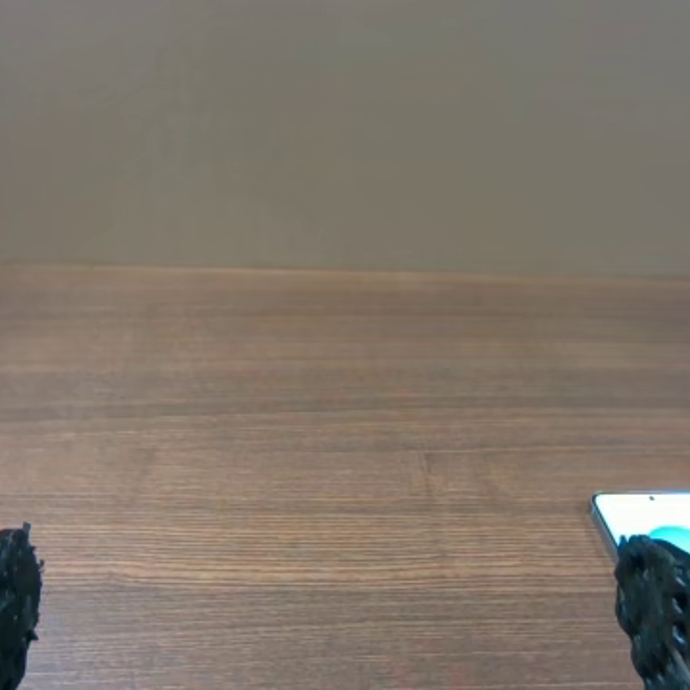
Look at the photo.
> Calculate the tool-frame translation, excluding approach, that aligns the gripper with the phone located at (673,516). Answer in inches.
7.2 inches to the right and 6.3 inches down.
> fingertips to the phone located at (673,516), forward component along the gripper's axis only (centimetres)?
About 19.1 centimetres.
